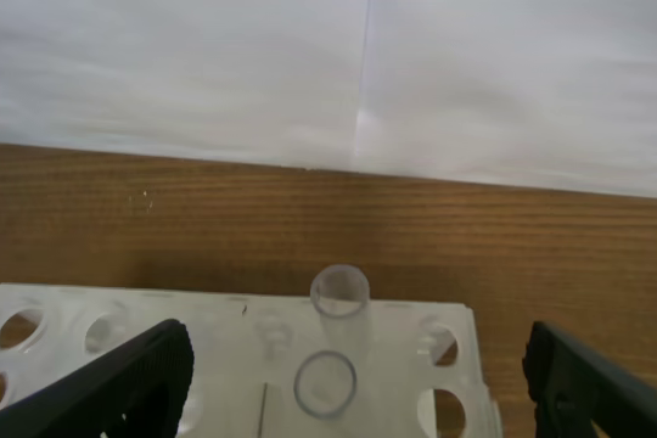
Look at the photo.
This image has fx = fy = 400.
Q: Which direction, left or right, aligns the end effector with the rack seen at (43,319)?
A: Confirmed: left.
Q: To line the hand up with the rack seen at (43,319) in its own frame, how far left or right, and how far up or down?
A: You'd move 4.6 inches to the left and 1.0 inches down.
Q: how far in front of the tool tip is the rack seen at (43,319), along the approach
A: 1.4 inches more.
